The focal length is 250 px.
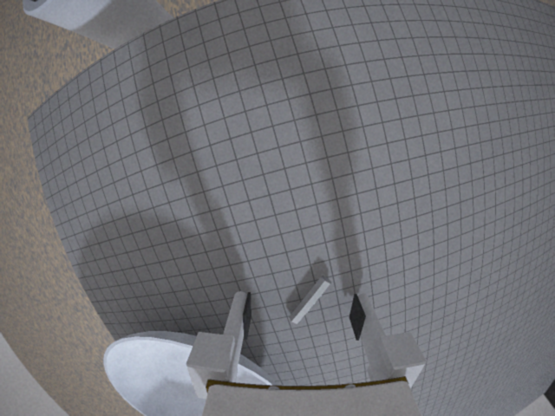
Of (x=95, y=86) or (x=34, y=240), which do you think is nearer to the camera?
(x=95, y=86)

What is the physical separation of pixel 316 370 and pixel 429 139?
0.21 m

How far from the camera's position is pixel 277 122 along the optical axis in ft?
0.47

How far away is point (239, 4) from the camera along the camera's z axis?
0.12 meters

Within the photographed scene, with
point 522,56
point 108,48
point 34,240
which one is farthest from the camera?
point 34,240

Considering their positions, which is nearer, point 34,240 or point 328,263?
point 328,263

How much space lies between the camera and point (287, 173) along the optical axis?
15.3 centimetres

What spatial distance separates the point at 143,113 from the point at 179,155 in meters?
0.04

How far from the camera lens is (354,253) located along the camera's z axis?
0.17m

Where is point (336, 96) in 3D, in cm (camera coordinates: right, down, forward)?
(3.5, -6.6, 13.9)

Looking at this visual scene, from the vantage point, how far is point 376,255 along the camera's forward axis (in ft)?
0.54

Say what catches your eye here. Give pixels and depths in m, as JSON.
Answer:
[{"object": "bowl", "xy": [164, 373], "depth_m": 0.203}]

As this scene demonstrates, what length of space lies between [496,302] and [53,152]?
1.423 feet

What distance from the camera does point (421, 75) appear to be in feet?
0.43

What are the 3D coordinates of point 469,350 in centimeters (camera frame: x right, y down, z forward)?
(21.4, 15.9, 19.4)

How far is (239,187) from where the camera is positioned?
0.16m

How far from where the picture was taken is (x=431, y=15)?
0.12 meters

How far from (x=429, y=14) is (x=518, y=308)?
0.31 meters
